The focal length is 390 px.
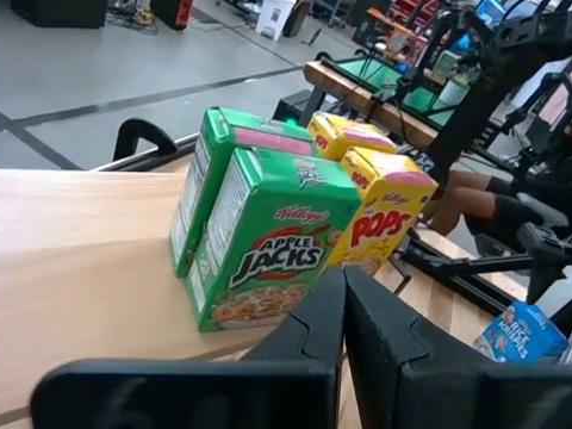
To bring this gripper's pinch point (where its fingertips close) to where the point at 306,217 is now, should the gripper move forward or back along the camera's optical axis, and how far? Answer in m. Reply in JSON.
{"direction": "forward", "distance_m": 0.115}

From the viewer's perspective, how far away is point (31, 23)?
2920mm

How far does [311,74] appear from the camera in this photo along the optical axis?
1.745 m

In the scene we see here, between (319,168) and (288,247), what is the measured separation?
5.1cm

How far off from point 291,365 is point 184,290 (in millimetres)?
260

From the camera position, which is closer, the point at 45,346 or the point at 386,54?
the point at 45,346

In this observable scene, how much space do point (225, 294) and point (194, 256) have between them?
1.70 inches

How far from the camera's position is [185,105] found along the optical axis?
2858 mm

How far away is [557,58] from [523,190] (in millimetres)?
1385

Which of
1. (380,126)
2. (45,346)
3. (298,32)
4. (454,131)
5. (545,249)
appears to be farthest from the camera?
(298,32)

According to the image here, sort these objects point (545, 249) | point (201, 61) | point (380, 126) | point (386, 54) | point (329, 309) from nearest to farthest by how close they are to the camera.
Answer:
point (329, 309) → point (545, 249) → point (380, 126) → point (386, 54) → point (201, 61)

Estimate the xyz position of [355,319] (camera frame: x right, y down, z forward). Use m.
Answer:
(0.015, 0.023, 0.083)

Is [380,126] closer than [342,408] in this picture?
No

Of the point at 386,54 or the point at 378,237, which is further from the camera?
the point at 386,54

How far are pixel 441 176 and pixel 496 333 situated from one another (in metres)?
0.264

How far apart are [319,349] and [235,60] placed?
4.444m

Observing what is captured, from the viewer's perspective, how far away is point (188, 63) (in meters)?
3.528

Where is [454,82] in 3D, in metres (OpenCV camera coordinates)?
(0.848, -0.661, 1.884)

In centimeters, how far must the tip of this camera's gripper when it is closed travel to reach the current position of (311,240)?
12.9

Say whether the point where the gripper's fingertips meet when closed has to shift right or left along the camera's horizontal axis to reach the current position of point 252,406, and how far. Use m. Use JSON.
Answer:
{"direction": "left", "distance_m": 0.021}

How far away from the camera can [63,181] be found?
1.057 feet

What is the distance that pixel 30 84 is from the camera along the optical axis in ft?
7.536

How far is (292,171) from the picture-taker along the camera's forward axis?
21.5 cm

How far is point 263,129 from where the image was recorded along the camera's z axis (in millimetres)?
245

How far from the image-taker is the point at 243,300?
252mm

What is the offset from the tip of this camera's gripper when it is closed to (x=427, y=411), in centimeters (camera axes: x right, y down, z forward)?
(0.1, 0.6, -6.0)

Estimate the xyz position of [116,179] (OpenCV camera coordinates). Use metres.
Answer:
(-0.150, -0.031, 0.352)
